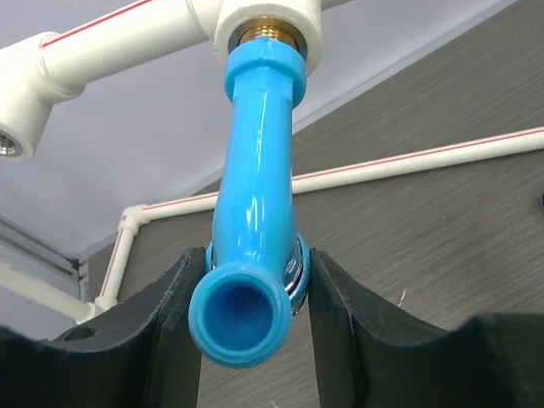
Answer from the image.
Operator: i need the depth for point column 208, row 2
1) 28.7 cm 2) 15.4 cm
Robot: 2
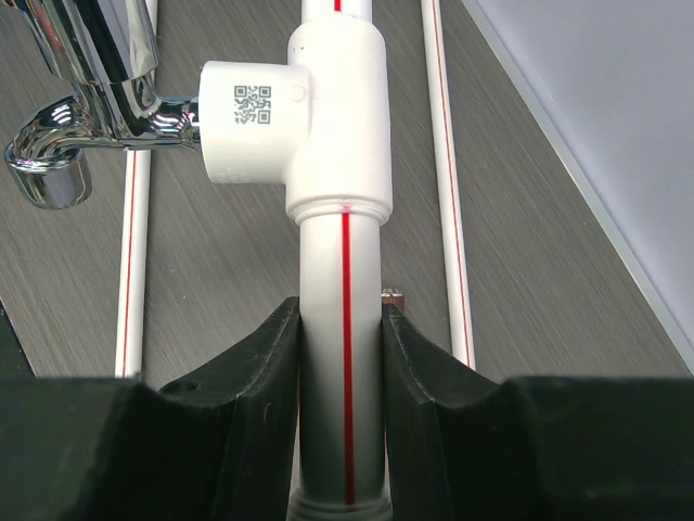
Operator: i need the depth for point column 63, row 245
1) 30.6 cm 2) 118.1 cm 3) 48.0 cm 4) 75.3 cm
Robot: 3
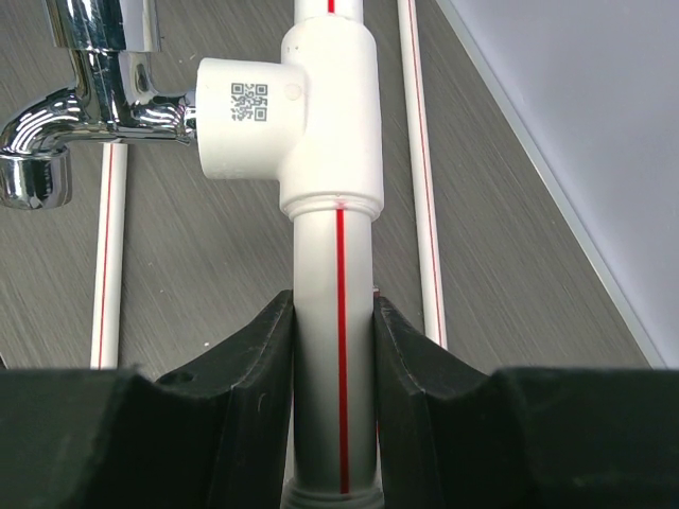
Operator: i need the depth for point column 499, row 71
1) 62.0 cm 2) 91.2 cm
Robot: 1
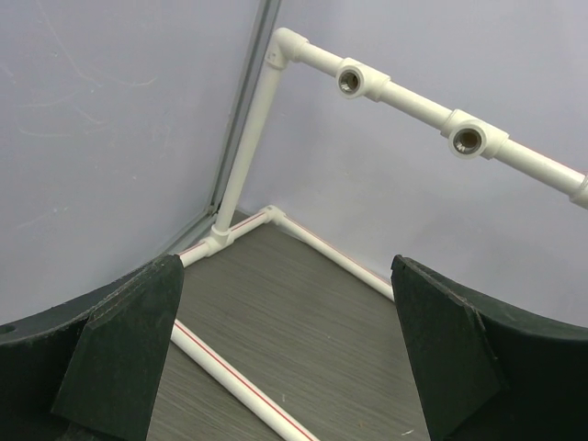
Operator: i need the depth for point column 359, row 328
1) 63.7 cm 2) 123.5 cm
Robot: 1
